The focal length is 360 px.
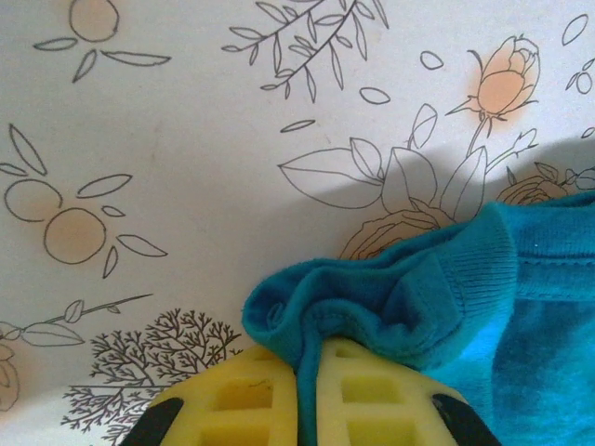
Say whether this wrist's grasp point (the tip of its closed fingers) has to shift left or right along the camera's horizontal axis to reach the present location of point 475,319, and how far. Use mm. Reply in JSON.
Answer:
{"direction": "right", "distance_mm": 35}

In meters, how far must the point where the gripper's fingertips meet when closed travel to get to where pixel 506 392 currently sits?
0.054

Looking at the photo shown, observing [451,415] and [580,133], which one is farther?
[580,133]

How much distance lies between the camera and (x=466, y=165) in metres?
0.092

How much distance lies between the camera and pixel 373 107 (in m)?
0.082

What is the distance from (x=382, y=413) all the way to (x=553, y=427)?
0.242 feet

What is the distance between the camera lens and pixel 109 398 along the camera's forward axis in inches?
3.43

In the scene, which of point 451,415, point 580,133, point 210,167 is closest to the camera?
point 451,415

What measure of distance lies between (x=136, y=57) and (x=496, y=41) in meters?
0.080

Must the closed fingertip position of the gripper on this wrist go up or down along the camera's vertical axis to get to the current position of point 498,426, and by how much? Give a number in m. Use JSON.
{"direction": "down", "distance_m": 0.021}

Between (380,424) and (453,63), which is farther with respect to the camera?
(453,63)

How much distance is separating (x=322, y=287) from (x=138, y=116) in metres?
0.054

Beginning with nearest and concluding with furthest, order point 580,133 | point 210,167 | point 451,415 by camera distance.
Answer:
point 451,415 → point 210,167 → point 580,133

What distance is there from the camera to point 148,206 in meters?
0.077

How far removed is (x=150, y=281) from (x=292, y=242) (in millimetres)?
33

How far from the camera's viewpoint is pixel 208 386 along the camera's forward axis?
0.223 feet

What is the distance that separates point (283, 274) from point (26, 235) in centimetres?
5.4

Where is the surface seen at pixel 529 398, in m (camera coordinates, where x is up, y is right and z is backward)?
(-0.046, 0.061, -0.095)

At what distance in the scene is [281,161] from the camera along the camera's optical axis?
81 millimetres

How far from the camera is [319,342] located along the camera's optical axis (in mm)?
81

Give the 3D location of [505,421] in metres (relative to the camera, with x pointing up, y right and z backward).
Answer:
(-0.054, 0.056, -0.098)

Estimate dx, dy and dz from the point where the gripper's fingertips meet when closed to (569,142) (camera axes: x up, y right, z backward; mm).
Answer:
(56, 72, -4)

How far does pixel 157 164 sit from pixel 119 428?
6.8 cm

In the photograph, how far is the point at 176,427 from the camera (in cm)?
5.6

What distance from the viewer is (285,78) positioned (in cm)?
7.6

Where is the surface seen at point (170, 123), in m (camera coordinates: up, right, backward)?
(0.020, -0.026, -0.073)
